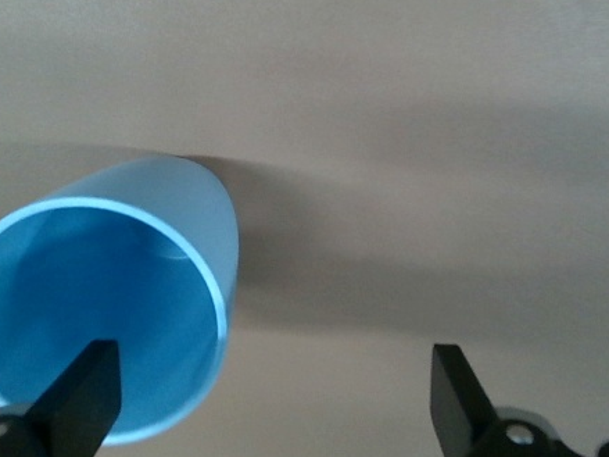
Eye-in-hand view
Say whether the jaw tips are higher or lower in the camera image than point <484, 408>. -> Higher.
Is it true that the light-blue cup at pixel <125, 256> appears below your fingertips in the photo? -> No.
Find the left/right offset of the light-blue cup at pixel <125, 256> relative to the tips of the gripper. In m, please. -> 0.075 metres left.
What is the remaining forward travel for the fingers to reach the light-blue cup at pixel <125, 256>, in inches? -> About 3.2 inches.
